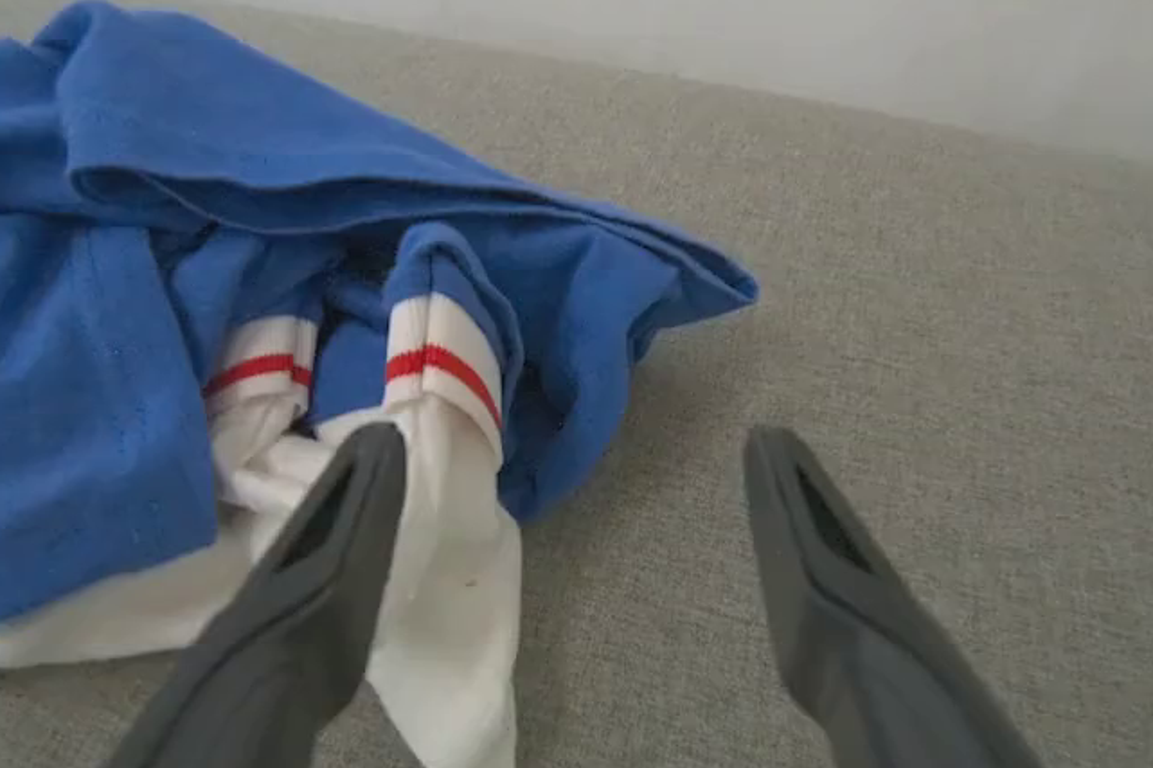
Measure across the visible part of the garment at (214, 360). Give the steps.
Actual size ≈ 14.9 cm
Edges: (83, 658), (334, 91)
Size in the image = √((334 − 83)² + (658 − 91)²) = 620 px
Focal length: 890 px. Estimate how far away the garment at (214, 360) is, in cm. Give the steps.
Depth = focal length × actual size ÷ size in the image = 890 × 14.9 ÷ 620 = 21.4 cm
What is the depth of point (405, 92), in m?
0.395
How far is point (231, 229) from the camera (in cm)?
20.5
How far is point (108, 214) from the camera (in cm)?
20.1
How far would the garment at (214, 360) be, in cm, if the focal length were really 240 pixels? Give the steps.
Depth = focal length × actual size ÷ size in the image = 240 × 14.9 ÷ 620 = 5.8 cm
